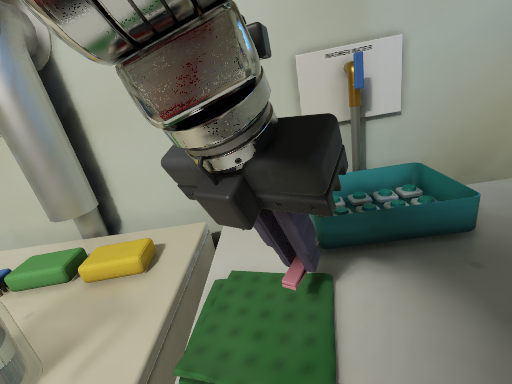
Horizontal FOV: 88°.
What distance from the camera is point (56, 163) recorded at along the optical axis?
528 mm

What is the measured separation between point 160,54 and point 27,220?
0.803 m

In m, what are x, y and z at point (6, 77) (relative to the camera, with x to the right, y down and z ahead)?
(-0.436, -0.200, 0.459)

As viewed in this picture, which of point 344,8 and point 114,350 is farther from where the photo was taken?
point 344,8

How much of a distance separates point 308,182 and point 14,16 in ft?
2.140

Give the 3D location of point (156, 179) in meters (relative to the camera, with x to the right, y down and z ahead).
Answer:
(-0.238, -0.030, 0.627)

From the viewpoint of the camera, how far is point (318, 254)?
0.283 meters

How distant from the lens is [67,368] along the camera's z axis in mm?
303

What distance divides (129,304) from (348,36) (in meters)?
0.597

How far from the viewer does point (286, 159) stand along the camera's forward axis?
0.473ft

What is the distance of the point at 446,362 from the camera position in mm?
237

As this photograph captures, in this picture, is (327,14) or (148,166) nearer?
(327,14)

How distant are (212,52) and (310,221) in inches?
6.68

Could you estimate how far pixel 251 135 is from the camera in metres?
0.150

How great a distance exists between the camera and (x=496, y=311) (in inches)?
10.77

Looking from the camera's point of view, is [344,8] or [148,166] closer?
[344,8]

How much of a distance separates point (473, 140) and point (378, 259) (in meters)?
0.403

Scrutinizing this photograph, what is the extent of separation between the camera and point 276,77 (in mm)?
533

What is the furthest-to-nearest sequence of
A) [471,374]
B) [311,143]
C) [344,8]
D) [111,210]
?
1. [111,210]
2. [344,8]
3. [471,374]
4. [311,143]

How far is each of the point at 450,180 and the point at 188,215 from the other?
1.799ft

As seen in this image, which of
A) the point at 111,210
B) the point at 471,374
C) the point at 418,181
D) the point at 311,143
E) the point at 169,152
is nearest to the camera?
the point at 311,143

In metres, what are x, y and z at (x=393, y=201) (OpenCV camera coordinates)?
(0.251, 0.017, 0.479)

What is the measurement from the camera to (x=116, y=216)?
2.199 feet
